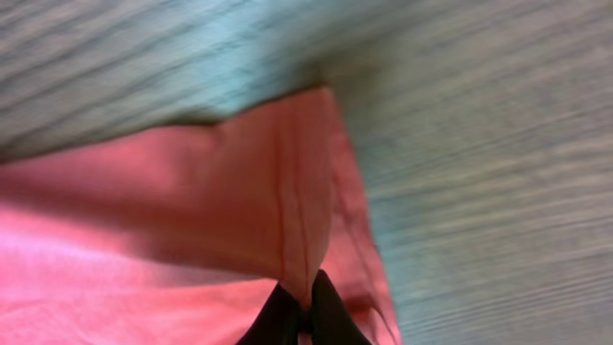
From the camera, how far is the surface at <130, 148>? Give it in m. approximately 0.127 metres
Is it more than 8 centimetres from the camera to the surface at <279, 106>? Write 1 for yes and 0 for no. 1
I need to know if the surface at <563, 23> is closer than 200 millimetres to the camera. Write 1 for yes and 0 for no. 1
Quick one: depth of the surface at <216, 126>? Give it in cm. approximately 12.8 centimetres
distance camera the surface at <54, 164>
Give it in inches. approximately 5.1 inches
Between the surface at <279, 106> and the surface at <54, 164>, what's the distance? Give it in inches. approximately 3.9 inches
